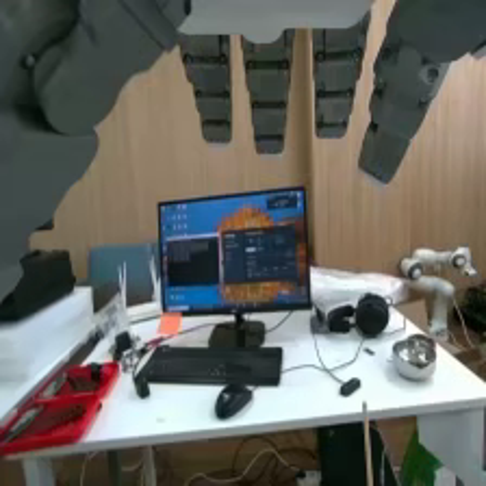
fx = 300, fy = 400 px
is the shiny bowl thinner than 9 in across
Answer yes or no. yes
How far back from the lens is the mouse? 29.3 in
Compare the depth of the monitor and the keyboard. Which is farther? the monitor
